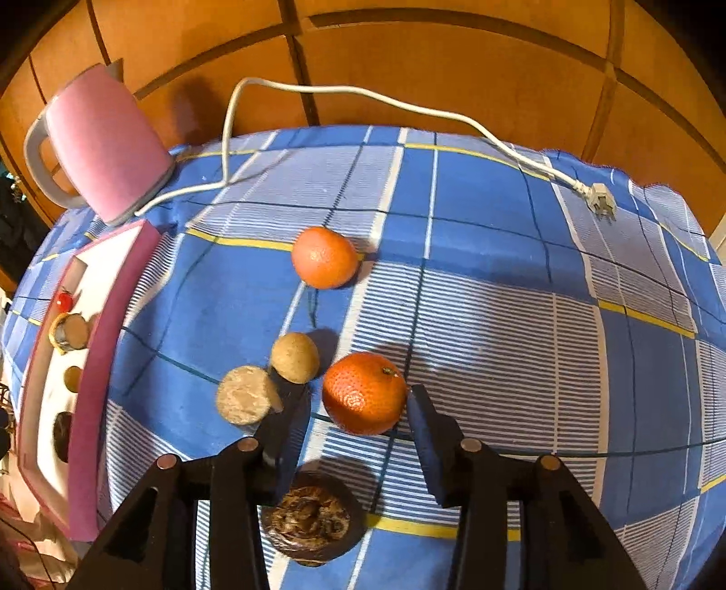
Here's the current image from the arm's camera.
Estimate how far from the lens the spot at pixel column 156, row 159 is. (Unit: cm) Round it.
26 cm
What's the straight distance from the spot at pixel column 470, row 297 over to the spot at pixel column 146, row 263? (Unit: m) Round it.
0.27 m
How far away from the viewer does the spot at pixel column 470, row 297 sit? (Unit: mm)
164 mm
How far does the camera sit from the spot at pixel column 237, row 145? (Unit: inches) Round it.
12 in
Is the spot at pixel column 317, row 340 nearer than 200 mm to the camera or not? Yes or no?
yes
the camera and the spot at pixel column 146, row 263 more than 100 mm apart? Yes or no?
yes
